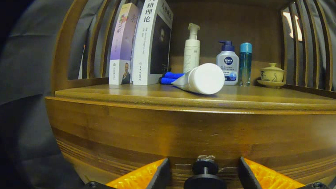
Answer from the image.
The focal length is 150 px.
Question: Along the viewing direction, how far away is the surface at (201, 133)? In millimeters, please. Leave out the unit.
Answer: 127

Question: Of the thin blue bottle at pixel (245, 63) and the drawer at pixel (205, 133), is the latter farther from the camera? Reply YES or NO.
Answer: NO

Question: Figure out whether the surface at (235, 155) or the pump bottle at pixel (191, 49) is nearer the camera.
Answer: surface at (235, 155)

Question: How far from the camera would you say the small lidded cup at pixel (271, 72) is? In millimeters, please. Leave out the unit.
Answer: 318

Question: How far does the camera sit from the surface at (322, 40)? In millimeters, please. Leave out the unit.
Answer: 175

Question: Depth of the white bottle at pixel (228, 67) from the viewer? In millimeters, please. Leave out the unit.
Answer: 340

Question: Can you tell how far the surface at (269, 173) is from the camera? In millimeters, please. Leave out the unit.
Answer: 81

